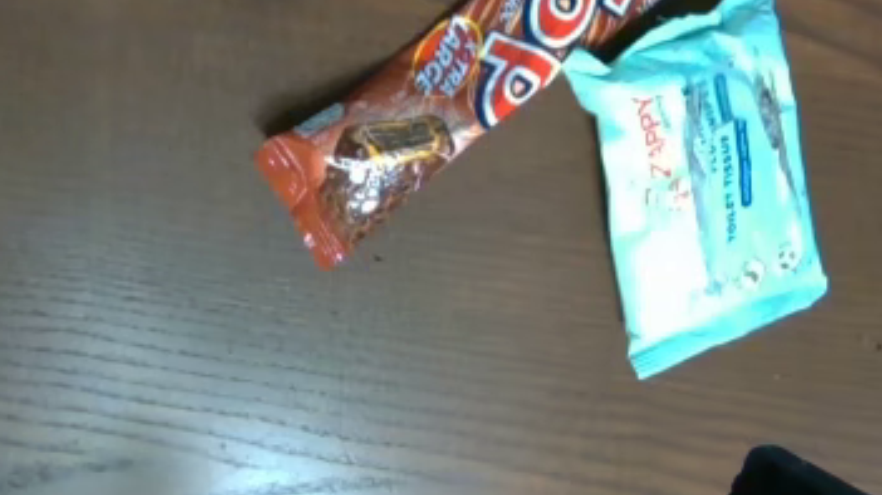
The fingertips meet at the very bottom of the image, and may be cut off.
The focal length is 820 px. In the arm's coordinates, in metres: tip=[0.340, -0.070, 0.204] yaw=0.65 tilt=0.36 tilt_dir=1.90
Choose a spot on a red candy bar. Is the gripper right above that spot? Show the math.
Red candy bar: pixel (343, 167)
Going straight down, the gripper lands at: (265, 228)
Offset right in the picture ≈ 0.026 m
Offset up in the picture ≈ 0.026 m
Picture right, in the arm's axes = (cos(yaw), sin(yaw)) = (cos(0.65), sin(0.65)) = (0.796, 0.605)
Picture up, in the arm's axes = (-sin(yaw), cos(yaw)) = (-0.605, 0.796)
Move = offset right × picture right + offset up × picture up = 0.026 × (0.796, 0.605) + 0.026 × (-0.605, 0.796) = (0.005, 0.036) m
New position = tip + move = (0.340, -0.070) + (0.005, 0.036) = (0.345, -0.034) m
Distance to move = √(0.005² + 0.036²) = 0.036 m
Lined up (within 0.02 m)? 0.036 ≥ 0.02, so no
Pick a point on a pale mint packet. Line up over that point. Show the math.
Pale mint packet: pixel (694, 104)
Going straight down, the gripper lands at: (265, 228)
Offset right in the picture ≈ 0.145 m
Offset up in the picture ≈ 0.048 m
Picture right, in the arm's axes = (cos(yaw), sin(yaw)) = (cos(0.65), sin(0.65)) = (0.796, 0.605)
Picture up, in the arm's axes = (-sin(yaw), cos(yaw)) = (-0.605, 0.796)
Move = offset right × picture right + offset up × picture up = 0.145 × (0.796, 0.605) + 0.048 × (-0.605, 0.796) = (0.086, 0.126) m
New position = tip + move = (0.340, -0.070) + (0.086, 0.126) = (0.426, 0.056) m
Distance to move = √(0.086² + 0.126²) = 0.153 m
Lined up to begin with (within 0.02 m)? 0.153 ≥ 0.02, so no
